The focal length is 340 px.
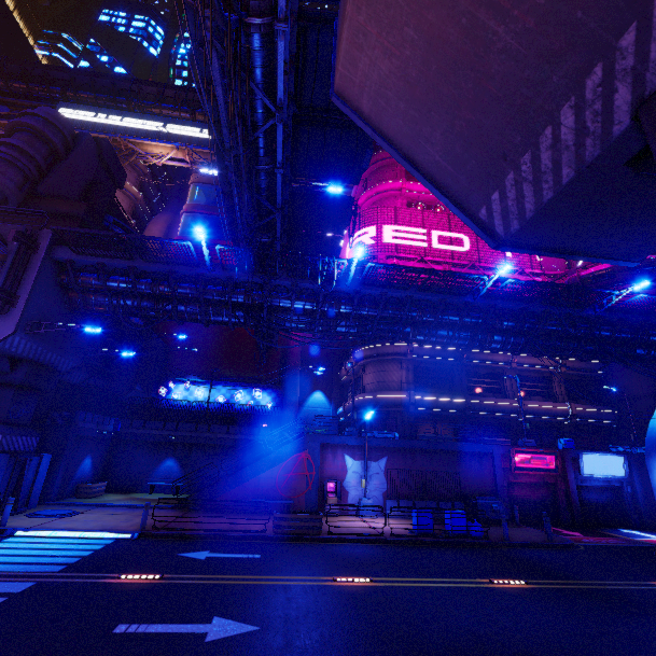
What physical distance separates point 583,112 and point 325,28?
42.8ft

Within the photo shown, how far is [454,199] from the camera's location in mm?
6960

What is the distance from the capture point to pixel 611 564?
14.0 m

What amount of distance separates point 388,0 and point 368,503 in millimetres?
22184

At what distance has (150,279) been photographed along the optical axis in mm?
18862

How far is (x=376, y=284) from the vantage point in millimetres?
19239

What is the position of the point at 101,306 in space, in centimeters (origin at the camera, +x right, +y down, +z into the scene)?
(-1264, -120, 1911)

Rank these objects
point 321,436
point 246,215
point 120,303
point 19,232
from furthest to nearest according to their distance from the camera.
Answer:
point 321,436 > point 120,303 > point 19,232 > point 246,215

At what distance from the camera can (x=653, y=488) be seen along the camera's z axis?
939 inches

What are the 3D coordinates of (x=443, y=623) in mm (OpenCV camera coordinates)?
(2702, 6931, 8114)

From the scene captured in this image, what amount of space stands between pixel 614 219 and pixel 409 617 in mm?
9600

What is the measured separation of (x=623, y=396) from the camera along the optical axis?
31.9 meters

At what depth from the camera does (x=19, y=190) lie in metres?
21.3

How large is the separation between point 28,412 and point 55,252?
28.5ft

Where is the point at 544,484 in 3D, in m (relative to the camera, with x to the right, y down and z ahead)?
(15.22, 10.99, 24.41)

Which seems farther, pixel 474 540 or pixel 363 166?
pixel 363 166

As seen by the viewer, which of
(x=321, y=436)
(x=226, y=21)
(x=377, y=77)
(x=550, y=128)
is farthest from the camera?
(x=321, y=436)

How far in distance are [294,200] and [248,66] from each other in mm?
12635

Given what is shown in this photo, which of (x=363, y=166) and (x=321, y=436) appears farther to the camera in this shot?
(x=321, y=436)

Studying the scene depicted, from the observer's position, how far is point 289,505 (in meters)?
20.3

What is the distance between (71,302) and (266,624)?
742 inches

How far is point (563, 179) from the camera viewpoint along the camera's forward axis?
526 cm

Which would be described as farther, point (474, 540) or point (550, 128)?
point (474, 540)
